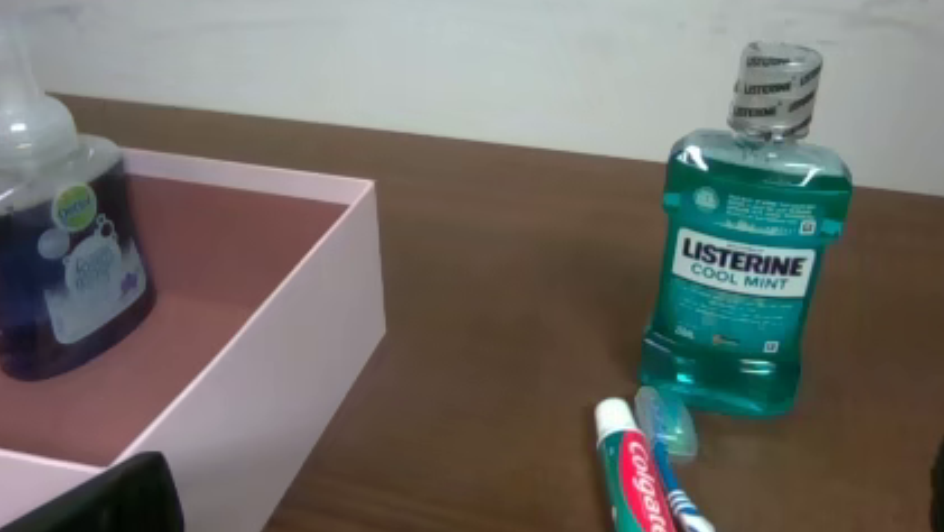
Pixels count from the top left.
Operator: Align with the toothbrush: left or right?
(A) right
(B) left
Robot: A
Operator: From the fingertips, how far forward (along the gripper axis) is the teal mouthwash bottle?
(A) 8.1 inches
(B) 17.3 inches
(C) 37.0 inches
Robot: A
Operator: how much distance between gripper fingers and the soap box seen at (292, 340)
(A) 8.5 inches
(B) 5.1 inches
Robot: A
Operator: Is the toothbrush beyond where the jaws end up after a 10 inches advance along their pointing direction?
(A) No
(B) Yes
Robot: A
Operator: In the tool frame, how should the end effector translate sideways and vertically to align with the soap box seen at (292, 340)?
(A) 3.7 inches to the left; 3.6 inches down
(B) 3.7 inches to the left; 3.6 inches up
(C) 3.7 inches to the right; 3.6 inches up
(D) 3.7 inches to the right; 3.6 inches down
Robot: A
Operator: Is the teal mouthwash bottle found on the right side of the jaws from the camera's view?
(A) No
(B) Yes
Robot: B
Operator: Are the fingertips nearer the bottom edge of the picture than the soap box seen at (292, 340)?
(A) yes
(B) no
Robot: A
